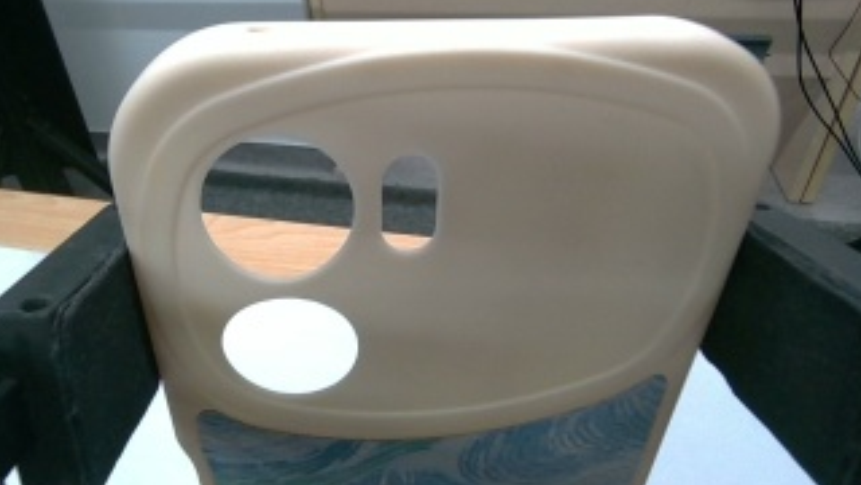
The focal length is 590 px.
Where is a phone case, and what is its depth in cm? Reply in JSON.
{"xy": [456, 246], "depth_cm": 7.2}
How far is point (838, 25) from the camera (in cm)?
115.2
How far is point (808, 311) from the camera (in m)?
0.068
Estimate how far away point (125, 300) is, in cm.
7.3
